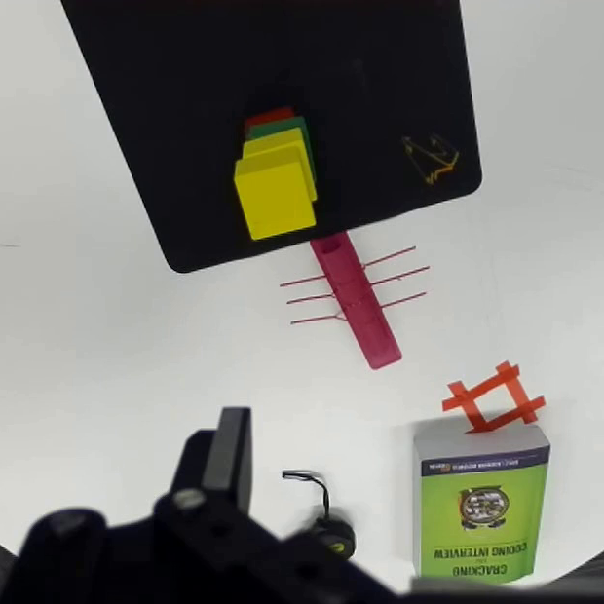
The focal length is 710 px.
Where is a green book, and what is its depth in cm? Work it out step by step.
Pixel: (480, 478)
Edge pixels: (415, 504), (541, 503)
Size in the image = sqrt((541 - 415)**2 + (504 - 503)**2) = 126 px
Physical size ~ 17.2 cm
Distance from the camera = focal length * physical size / size in the image = 710 * 17.2 / 126 = 96.9 cm
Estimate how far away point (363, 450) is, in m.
0.962
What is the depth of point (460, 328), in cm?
87.3
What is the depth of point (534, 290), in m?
0.852
